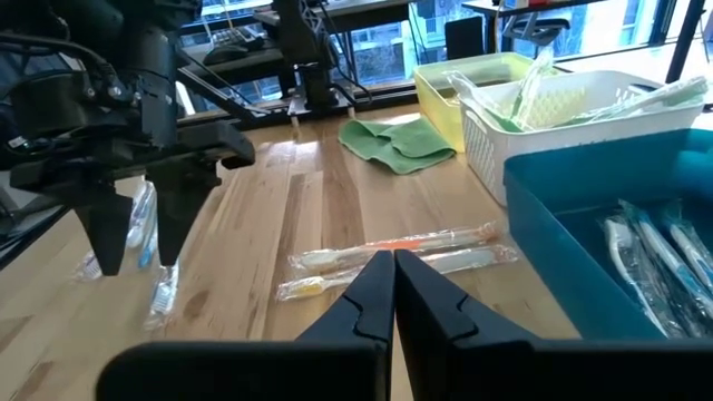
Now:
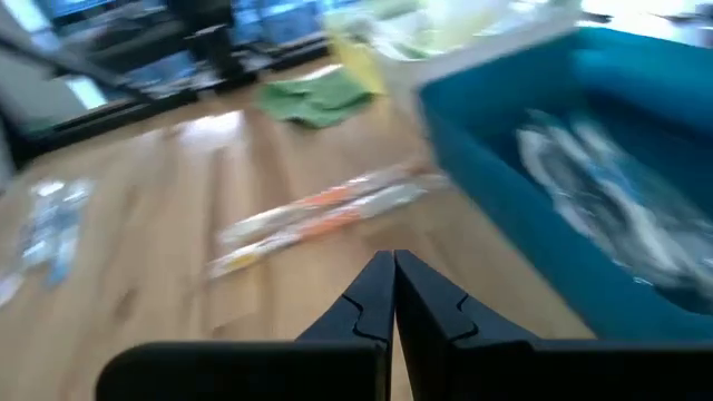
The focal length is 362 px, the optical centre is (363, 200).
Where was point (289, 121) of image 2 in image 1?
[368, 162]
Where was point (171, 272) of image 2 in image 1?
[241, 284]
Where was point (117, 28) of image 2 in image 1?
[226, 48]
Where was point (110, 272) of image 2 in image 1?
[187, 271]
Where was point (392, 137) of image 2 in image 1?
[468, 198]
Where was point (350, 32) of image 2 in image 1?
[434, 88]
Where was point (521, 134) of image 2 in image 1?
[607, 223]
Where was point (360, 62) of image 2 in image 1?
[443, 118]
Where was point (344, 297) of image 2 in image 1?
on the gripper
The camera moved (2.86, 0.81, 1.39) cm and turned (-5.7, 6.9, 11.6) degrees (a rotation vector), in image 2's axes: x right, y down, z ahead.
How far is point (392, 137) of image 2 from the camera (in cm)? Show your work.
Same point in image 1: (468, 198)
Lens distortion: small
Without the rotation = (468, 198) rotated by (5.7, -6.9, -11.6) degrees = (417, 146)
Disparity in x = 417 − 392 = 25 px
Pixels from centre = 417 − 363 = 54 px
Depth = (focal length × move right − pixels from centre × move ahead) ÷ disparity = (362 × 2.86 − 54 × 1.39) ÷ 25 = (1035.32 − 75.06) ÷ 25 = 960.26 ÷ 25 = 38.4 cm
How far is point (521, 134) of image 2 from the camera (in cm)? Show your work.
Same point in image 1: (607, 223)
Lens distortion: small
Without the rotation = (607, 223) rotated by (5.7, -6.9, -11.6) degrees = (546, 145)
Disparity in x = 546 − 521 = 25 px
Pixels from centre = 546 − 363 = 183 px
Depth = (focal length × move right − pixels from centre × move ahead) ÷ disparity = (362 × 2.86 − 183 × 1.39) ÷ 25 = (1035.32 − 254.37) ÷ 25 = 780.95 ÷ 25 = 31.2 cm
